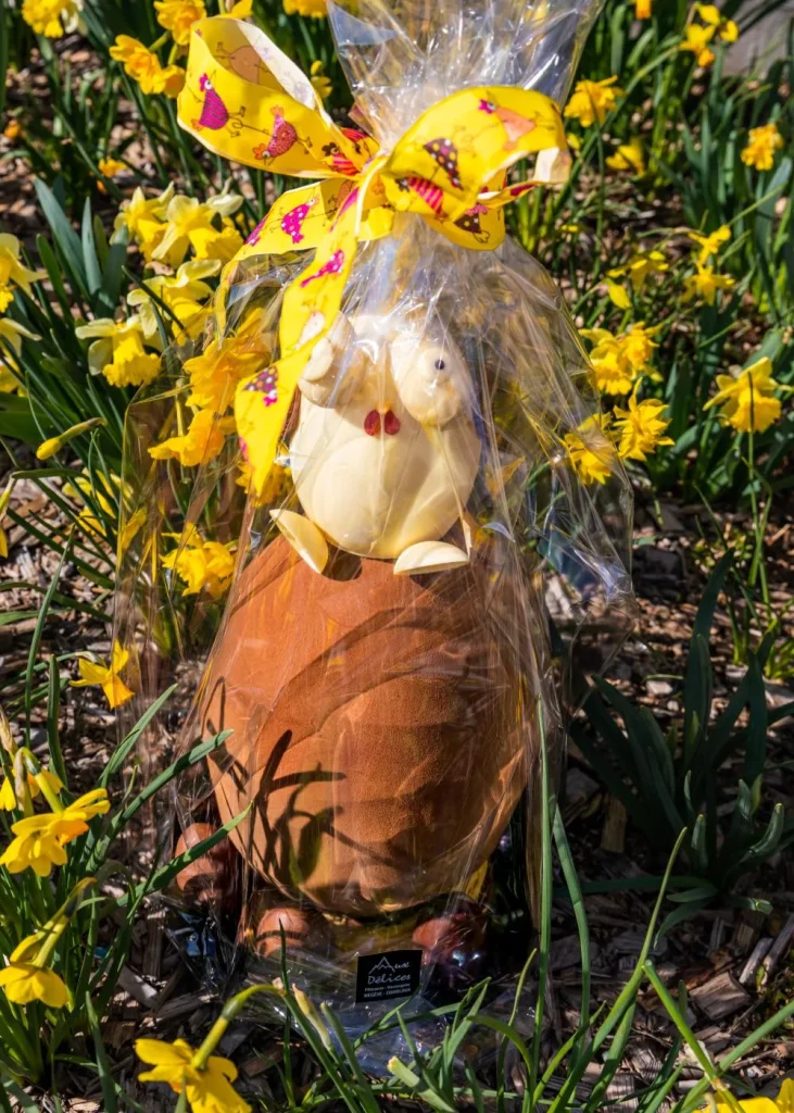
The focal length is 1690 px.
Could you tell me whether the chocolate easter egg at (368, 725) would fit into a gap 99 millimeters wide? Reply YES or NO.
NO
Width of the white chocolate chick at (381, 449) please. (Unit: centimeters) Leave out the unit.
9.1
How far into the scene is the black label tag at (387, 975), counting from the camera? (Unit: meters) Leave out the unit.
0.911
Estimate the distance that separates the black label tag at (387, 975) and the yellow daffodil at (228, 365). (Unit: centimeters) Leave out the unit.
33.7
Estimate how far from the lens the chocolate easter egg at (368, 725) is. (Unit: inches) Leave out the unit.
33.4
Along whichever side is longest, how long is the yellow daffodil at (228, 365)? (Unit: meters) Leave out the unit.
0.053
